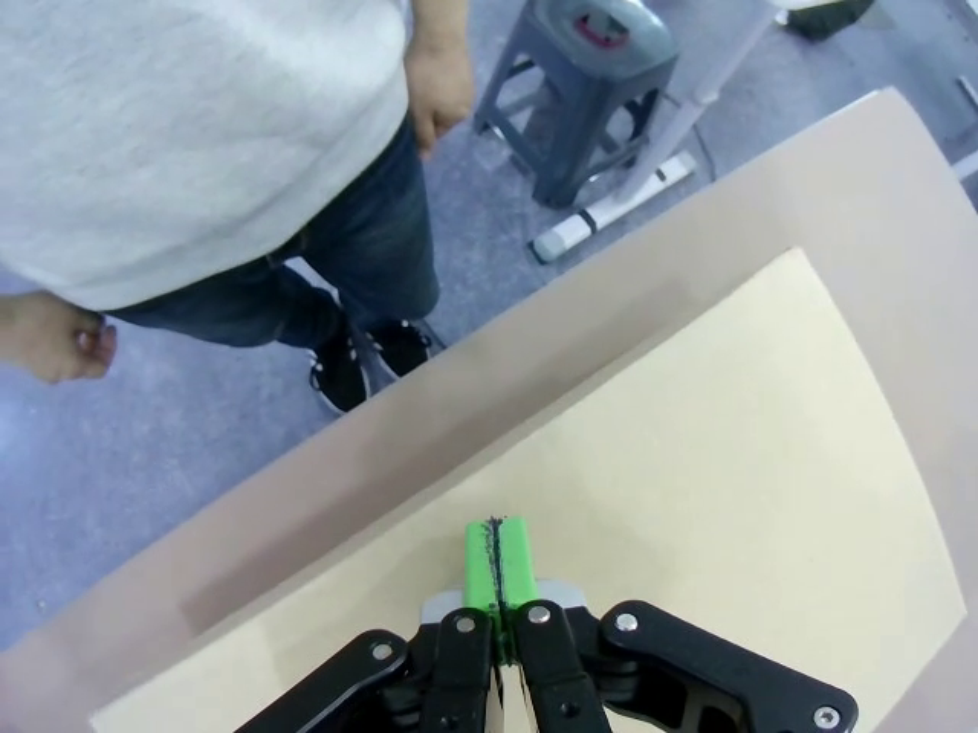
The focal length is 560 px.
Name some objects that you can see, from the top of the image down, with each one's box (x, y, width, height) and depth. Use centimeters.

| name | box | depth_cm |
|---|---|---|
| gray plastic stool | [474, 0, 204, 208] | 89.5 |
| beige paper sheet | [93, 250, 871, 483] | 17.8 |
| black sneaker | [367, 321, 64, 58] | 108.9 |
| black sneaker | [310, 321, 60, 93] | 107.8 |

